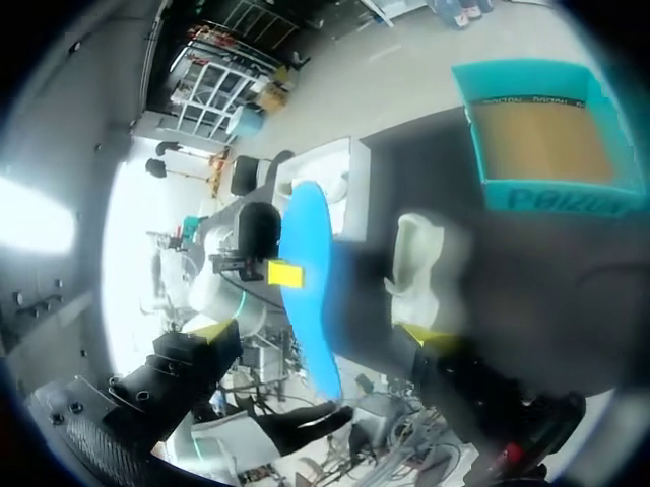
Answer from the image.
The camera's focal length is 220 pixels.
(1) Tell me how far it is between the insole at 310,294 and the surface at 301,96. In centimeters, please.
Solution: 306.5 centimeters.
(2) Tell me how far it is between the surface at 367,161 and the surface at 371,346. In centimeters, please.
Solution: 53.1 centimeters.
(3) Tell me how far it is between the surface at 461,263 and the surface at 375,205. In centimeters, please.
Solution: 28.6 centimeters.
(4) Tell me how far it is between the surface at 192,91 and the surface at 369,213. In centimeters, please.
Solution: 386.2 centimeters.
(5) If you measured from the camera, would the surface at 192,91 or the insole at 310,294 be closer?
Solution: The insole at 310,294.
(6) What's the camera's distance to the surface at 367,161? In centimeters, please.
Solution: 59.3 centimeters.
